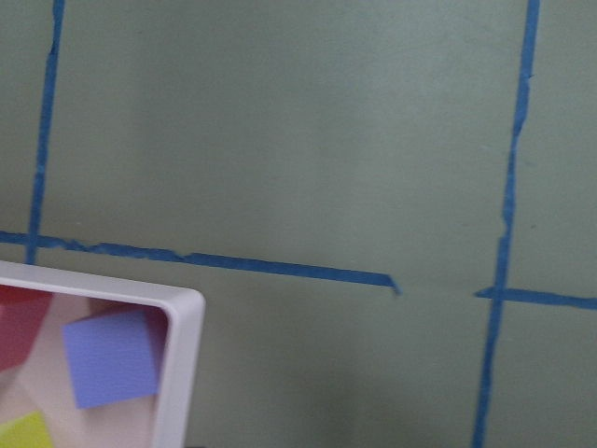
How far is point x=82, y=411 to point x=172, y=254, in metres? Return JSON.
=> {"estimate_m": 0.154}
Judge whether point x=416, y=62 lies more than 0.2 m away from the camera. Return JSON.
=> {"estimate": true}
Find the depth of point x=172, y=254. In metres, please. Return JSON.
=> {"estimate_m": 0.367}
Let me know the depth of point x=272, y=83. In metres, please. Return JSON.
=> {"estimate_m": 0.365}
What depth does the camera see point x=406, y=379 at, in metres? Return JSON.
=> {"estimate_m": 0.358}
Give the depth of point x=473, y=62 relative to the camera. In metres, please. Return JSON.
=> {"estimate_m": 0.358}
